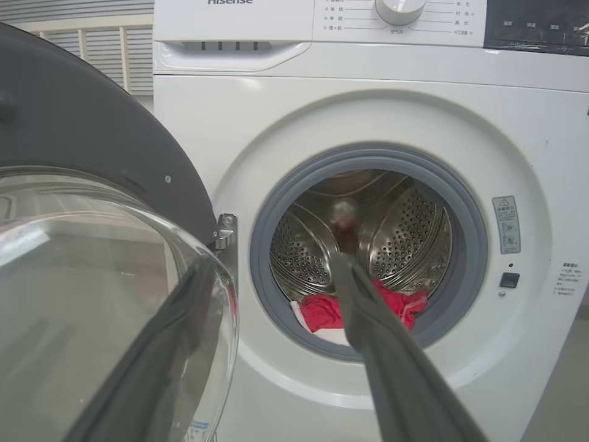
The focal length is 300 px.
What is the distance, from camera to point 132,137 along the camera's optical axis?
253 mm

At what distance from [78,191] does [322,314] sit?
0.437m

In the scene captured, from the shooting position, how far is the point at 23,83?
17.8 centimetres

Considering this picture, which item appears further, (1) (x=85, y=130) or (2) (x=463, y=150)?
(2) (x=463, y=150)

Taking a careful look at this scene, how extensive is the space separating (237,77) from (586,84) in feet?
1.338

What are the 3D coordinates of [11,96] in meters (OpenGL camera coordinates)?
(-0.179, 0.080, -0.173)

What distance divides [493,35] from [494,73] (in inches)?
1.64

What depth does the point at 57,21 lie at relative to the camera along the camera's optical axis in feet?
3.958

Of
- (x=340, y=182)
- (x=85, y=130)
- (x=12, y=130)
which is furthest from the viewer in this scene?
(x=340, y=182)

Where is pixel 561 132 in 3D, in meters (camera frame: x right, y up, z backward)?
(0.315, 0.104, -0.364)

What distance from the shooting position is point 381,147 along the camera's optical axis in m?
0.402

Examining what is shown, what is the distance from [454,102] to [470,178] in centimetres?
9.9

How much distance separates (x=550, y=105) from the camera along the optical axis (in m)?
0.359

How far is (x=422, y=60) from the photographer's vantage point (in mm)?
359

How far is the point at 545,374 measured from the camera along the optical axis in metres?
0.446

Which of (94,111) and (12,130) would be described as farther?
(94,111)

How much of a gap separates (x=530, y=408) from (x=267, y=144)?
57.5 centimetres

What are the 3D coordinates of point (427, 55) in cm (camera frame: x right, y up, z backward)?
(15.3, 19.0, -35.7)

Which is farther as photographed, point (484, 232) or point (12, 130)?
point (484, 232)

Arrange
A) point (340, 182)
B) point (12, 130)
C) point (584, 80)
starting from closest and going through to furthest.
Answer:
point (12, 130) < point (584, 80) < point (340, 182)

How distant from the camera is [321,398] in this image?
491 millimetres

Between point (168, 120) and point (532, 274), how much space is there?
0.541 meters

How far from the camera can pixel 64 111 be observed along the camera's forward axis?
0.660 feet
